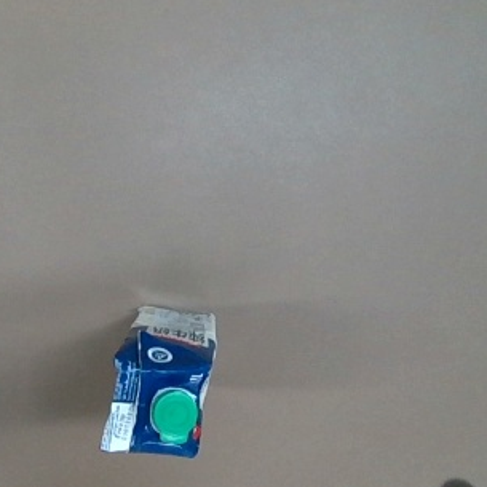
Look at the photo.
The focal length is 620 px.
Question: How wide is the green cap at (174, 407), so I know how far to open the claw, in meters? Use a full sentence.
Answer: The green cap at (174, 407) is roughly 0.030 m across.

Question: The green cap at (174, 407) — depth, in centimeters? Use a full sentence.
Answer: Seen from the camera, the green cap at (174, 407) lies at a depth of 41.9 cm.

